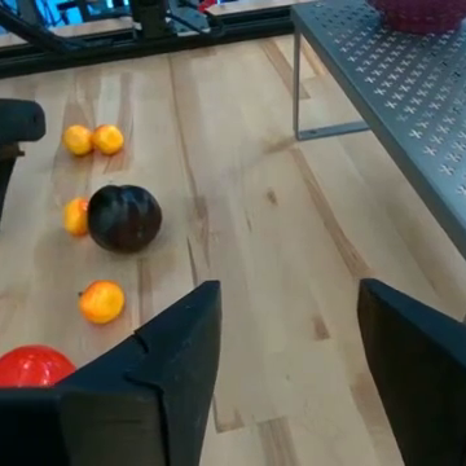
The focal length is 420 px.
From the camera's view, the red ball located at <33, 366> is not on which side of the dark ball located at <124, 209>: right or left? Answer in JSON.
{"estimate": "right"}
If this image were mirrored left-to-right, would the red ball located at <33, 366> then be to the right or left of the dark ball located at <124, 209>? Answer in JSON.
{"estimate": "right"}
